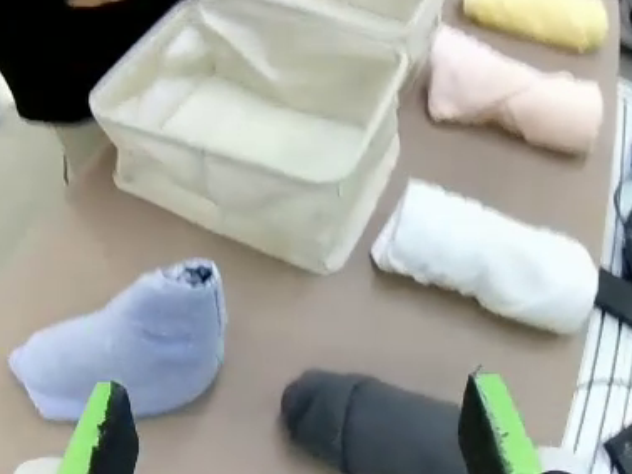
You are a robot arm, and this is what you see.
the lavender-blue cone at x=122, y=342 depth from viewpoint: 16.8 in
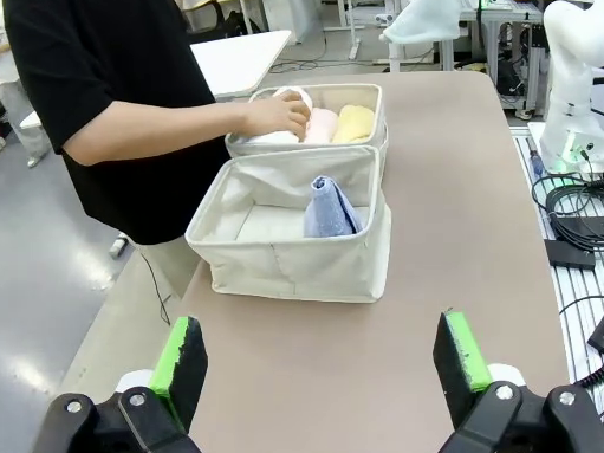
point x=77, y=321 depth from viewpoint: 74.2 in
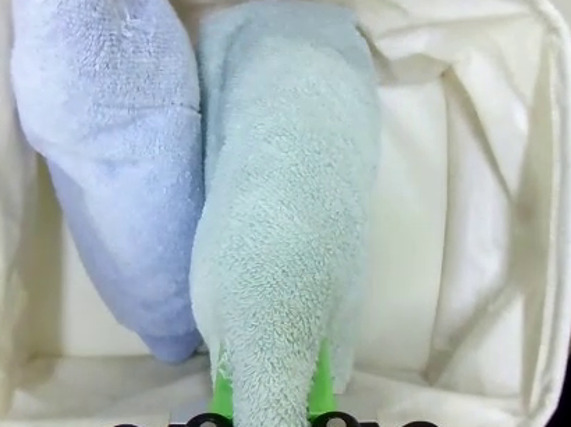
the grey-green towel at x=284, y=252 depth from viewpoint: 5.1 in
